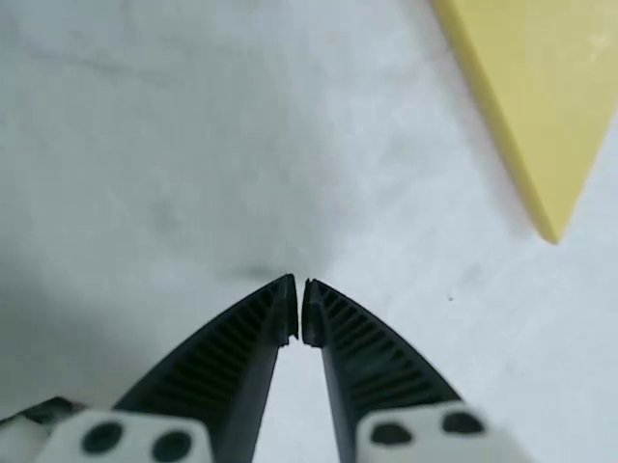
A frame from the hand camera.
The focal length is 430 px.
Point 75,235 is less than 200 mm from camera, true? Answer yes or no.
Yes.
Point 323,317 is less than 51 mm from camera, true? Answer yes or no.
No.
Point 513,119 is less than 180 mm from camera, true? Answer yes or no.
Yes.
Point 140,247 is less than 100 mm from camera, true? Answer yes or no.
No.
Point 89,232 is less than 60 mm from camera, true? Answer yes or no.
No.
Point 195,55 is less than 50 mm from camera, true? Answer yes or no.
No.
